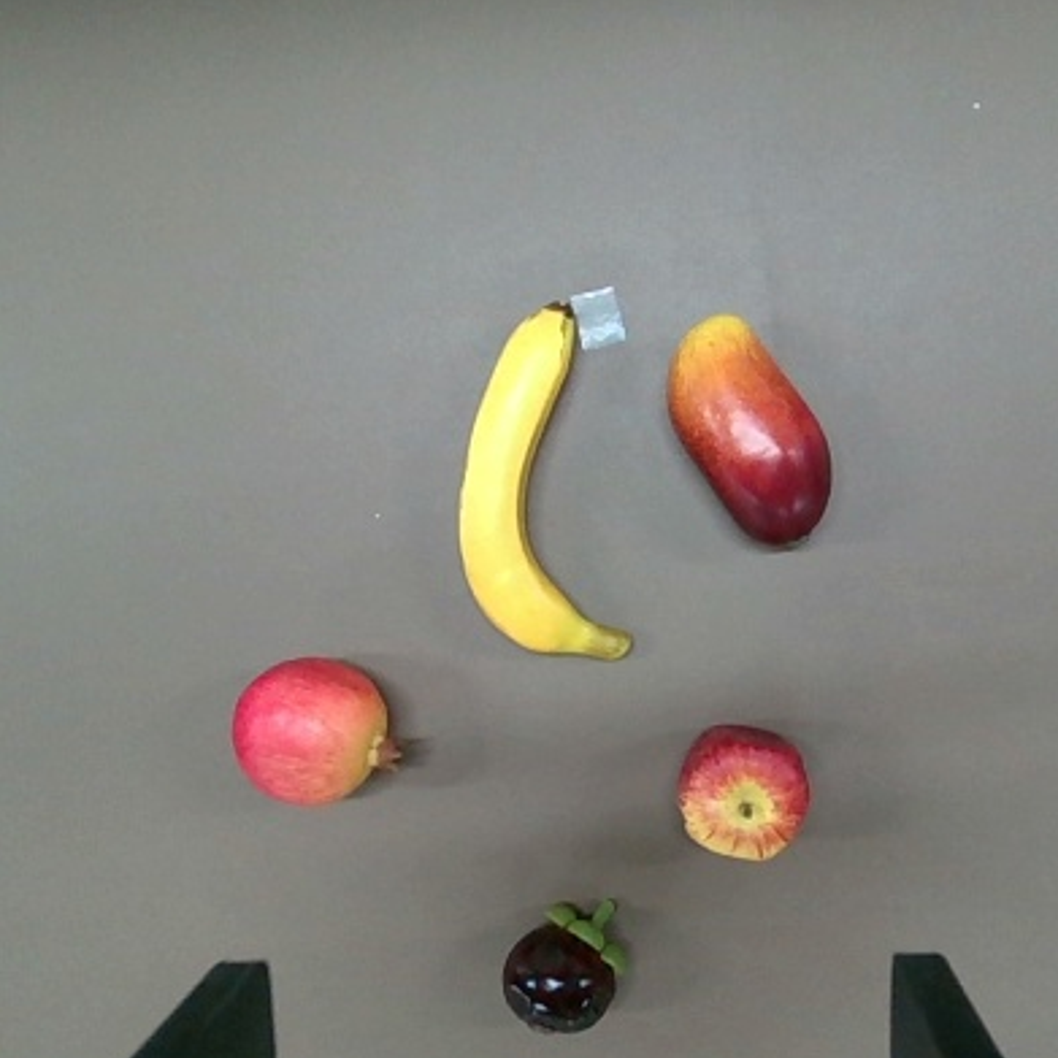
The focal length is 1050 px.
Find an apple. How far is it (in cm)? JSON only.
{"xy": [742, 791], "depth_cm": 52.5}
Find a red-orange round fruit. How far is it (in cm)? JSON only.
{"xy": [315, 726], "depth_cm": 53.0}
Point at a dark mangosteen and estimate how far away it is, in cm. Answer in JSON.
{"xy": [561, 975], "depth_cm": 55.2}
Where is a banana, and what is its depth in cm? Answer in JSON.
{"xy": [507, 480], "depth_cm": 54.2}
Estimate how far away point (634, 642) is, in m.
0.584
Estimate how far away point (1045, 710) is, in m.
0.581
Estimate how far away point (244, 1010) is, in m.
0.140
